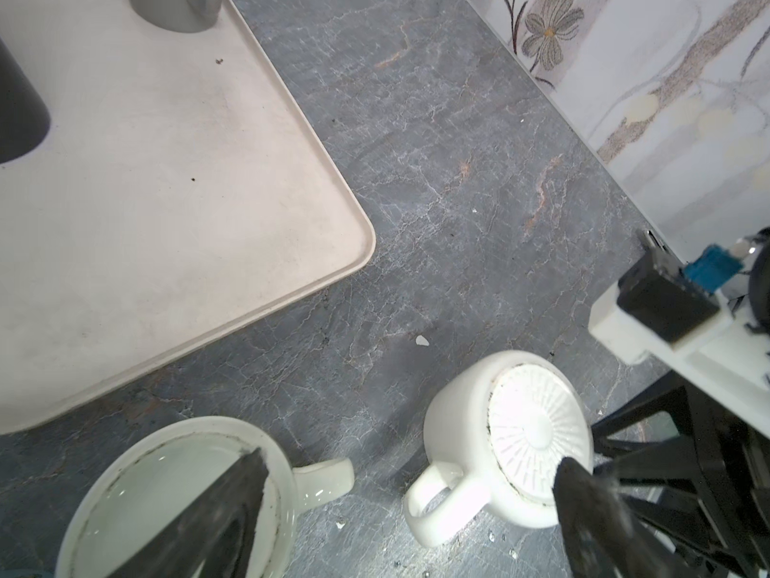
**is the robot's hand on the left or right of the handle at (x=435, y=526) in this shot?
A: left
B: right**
A

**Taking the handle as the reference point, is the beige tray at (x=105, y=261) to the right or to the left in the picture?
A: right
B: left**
B

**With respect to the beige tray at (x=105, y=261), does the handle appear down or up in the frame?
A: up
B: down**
B

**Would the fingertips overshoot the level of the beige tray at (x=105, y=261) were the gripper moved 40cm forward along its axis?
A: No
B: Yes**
B

